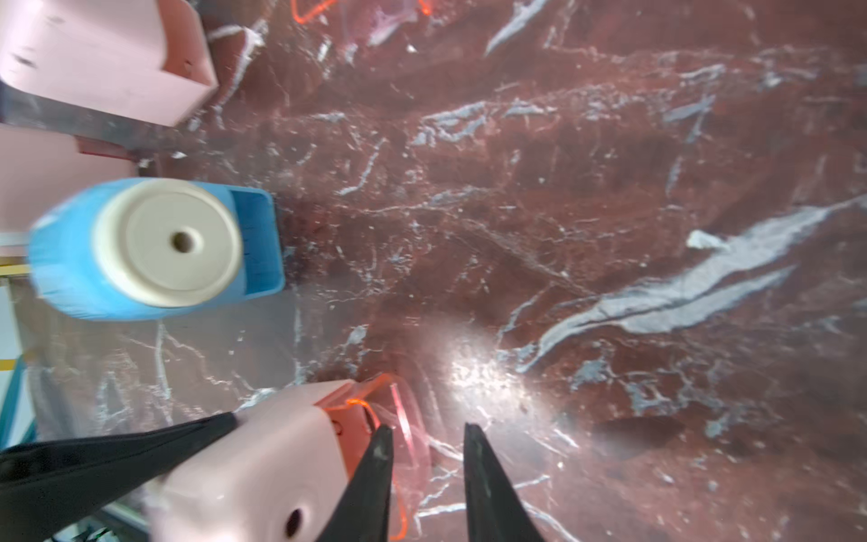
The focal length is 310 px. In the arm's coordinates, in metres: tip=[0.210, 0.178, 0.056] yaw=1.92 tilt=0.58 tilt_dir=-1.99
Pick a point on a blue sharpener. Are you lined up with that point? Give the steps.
Blue sharpener: pixel (150, 249)
Spot straight below the gripper: (474, 378)
Offset right in the picture ≈ -0.105 m
Offset up in the picture ≈ 0.054 m
Picture right, in the arm's axes = (cos(yaw), sin(yaw)) = (cos(1.92), sin(1.92)) = (-0.342, 0.940)
Picture up, in the arm's axes = (-sin(yaw), cos(yaw)) = (-0.940, -0.342)
Move = offset right × picture right + offset up × picture up = -0.105 × (-0.342, 0.940) + 0.054 × (-0.940, -0.342) = (-0.015, -0.117) m
Target = tip + move = (0.210, 0.178) + (-0.015, -0.117) = (0.195, 0.061) m
Length of the move = √((-0.015)² + (-0.117)²) = 0.118 m
Lined up (within 0.02 m)? 0.118 ≥ 0.02, so no
